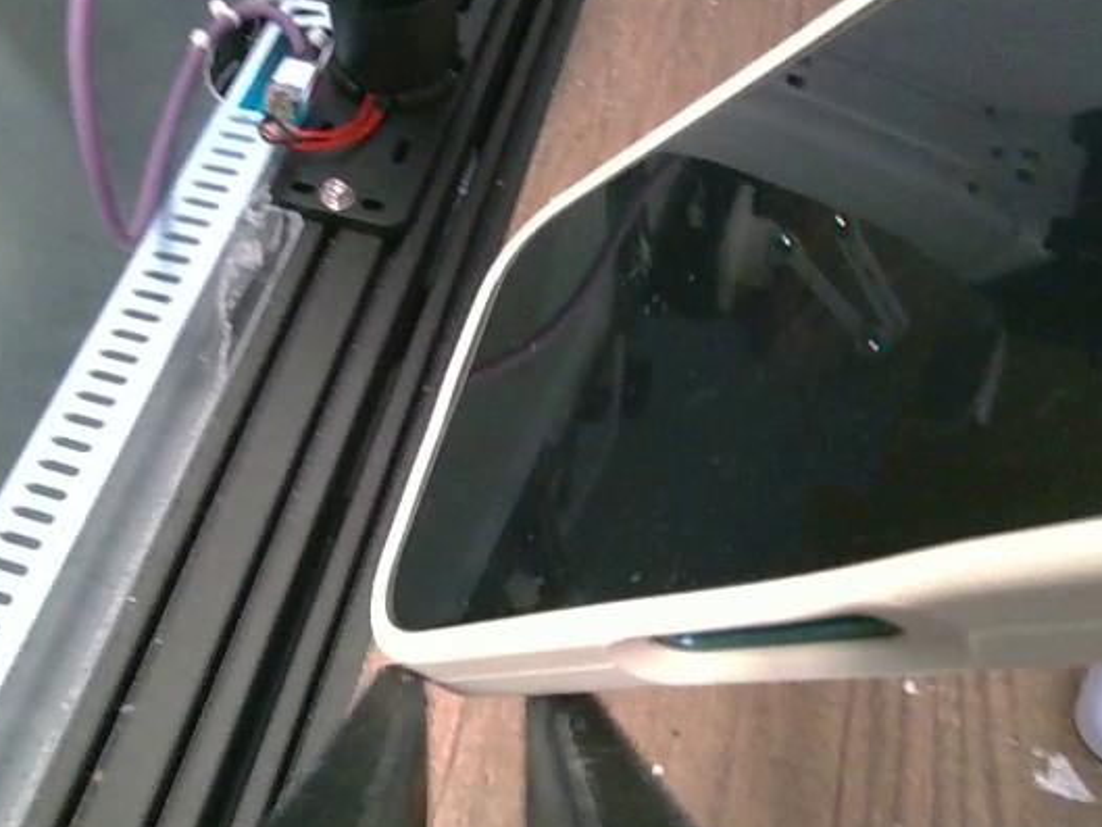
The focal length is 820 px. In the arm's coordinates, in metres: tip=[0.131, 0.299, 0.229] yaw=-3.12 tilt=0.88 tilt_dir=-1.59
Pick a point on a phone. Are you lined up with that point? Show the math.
Phone: at (782, 413)
Where the gripper would land if lowered vertically: (478, 712)
Gap right in the image ≈ 0.024 m
Gap up in the image ≈ 0.020 m
Image right, in the arm's axes = (cos(yaw), sin(yaw)) = (cos(-3.12), sin(-3.12)) = (-1.000, -0.022)
Image up, in the arm's axes = (-sin(yaw), cos(yaw)) = (0.022, -1.000)
Move = gap right * image right + gap up * image up = 0.024 * (-1.000, -0.022) + 0.020 * (0.022, -1.000) = (-0.024, -0.021) m
Goal = tip + move = (0.131, 0.299) + (-0.024, -0.021) = (0.107, 0.278) m
Length of the move = sqrt((-0.024)^2 + (-0.021)^2) = 0.032 m
Lined up (within 0.02 m)? 0.032 >= 0.02, so no
